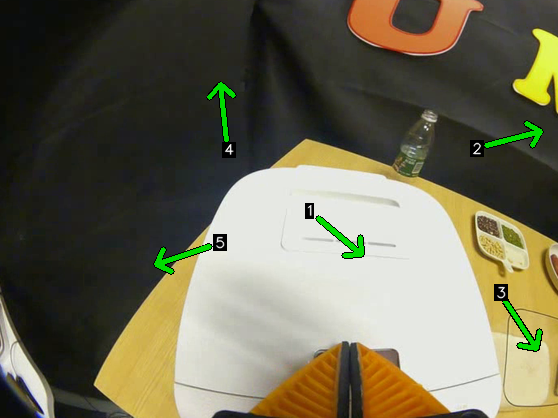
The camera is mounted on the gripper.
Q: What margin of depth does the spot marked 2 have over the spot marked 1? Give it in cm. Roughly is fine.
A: 16cm.
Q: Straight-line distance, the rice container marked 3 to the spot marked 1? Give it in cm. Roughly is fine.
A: 36cm.
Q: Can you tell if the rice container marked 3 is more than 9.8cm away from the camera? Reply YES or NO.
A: YES.
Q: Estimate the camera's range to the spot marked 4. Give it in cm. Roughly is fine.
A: 59cm.
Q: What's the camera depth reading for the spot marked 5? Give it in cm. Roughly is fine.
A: 76cm.
